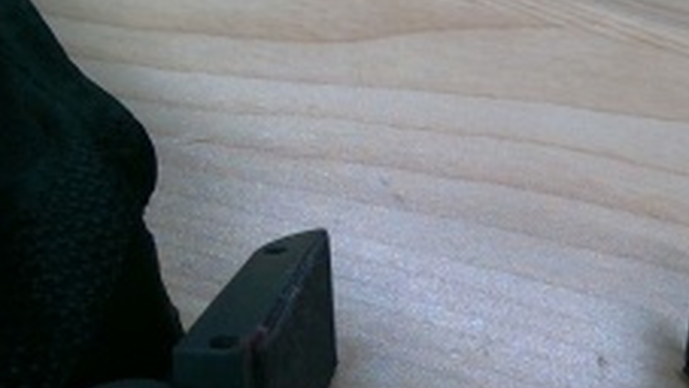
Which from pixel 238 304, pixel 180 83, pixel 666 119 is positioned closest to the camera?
pixel 238 304

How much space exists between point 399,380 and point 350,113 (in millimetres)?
57

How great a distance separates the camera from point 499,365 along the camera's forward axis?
0.102 m

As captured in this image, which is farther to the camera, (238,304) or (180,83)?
(180,83)

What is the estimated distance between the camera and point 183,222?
0.416 ft

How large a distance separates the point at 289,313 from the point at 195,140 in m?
0.070

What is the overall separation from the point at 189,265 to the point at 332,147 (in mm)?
35

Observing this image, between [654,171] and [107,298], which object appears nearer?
[107,298]

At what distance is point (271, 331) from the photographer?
7.0 centimetres

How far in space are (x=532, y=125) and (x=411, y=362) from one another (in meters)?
0.054

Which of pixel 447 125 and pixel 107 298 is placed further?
pixel 447 125

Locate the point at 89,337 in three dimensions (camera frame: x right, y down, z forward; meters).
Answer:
(-0.028, 0.016, 0.078)

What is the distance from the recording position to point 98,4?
0.544 feet

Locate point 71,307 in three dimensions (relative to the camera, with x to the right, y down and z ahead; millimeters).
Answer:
(-30, 13, 78)

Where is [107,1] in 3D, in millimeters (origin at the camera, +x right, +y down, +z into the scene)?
(-52, -43, 166)

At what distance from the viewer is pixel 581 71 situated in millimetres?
135

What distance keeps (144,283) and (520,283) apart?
0.059m

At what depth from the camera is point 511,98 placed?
0.437 ft

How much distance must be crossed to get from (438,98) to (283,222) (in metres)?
0.041

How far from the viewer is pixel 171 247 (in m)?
0.124

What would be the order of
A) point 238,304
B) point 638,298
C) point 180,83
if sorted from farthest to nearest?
point 180,83, point 638,298, point 238,304

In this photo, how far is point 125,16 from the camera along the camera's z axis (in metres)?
0.162

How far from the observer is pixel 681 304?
0.336 ft
